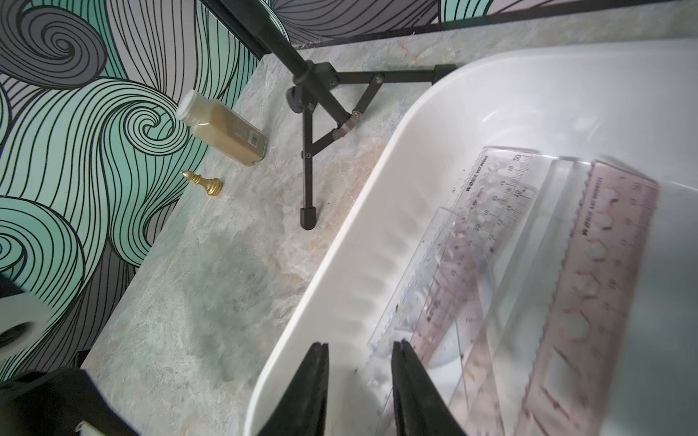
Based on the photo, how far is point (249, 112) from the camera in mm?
465

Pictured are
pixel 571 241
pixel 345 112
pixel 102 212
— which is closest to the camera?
pixel 571 241

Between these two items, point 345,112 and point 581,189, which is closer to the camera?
point 581,189

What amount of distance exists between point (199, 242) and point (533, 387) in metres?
0.424

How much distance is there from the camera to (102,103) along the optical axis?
0.432m

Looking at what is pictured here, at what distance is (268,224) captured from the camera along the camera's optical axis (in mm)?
295

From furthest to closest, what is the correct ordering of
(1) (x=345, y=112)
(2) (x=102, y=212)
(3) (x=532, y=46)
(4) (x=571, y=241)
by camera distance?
(2) (x=102, y=212)
(1) (x=345, y=112)
(3) (x=532, y=46)
(4) (x=571, y=241)

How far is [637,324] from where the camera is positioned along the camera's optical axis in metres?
0.111

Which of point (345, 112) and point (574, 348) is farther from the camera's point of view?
point (345, 112)

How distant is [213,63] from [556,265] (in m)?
0.648

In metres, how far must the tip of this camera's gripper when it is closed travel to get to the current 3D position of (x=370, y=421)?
0.100

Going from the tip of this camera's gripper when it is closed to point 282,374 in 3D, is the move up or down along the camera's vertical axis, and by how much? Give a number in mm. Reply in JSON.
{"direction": "down", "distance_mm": 40}

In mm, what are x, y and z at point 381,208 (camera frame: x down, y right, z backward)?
(-4, 18, -163)

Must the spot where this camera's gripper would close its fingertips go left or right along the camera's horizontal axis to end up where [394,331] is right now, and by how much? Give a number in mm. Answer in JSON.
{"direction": "right", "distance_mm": 27}

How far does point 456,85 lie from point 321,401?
155mm

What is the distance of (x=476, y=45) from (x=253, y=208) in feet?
0.980

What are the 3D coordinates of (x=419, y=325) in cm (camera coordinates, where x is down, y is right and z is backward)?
(6.8, 4.3, -16.3)

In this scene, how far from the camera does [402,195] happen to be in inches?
6.66

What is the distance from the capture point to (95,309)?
515 mm

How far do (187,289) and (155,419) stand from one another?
14.3 centimetres

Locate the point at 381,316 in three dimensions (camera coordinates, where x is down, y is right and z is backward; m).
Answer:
(0.069, 0.020, -0.179)

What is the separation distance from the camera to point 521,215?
0.149 m

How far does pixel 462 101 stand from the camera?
0.486 feet

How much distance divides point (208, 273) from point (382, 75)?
0.319 m

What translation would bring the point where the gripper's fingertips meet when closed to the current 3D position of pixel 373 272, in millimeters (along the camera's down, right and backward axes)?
(-12, 13, -81)

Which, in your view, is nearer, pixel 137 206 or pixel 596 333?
pixel 596 333

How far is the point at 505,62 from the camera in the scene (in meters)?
0.119
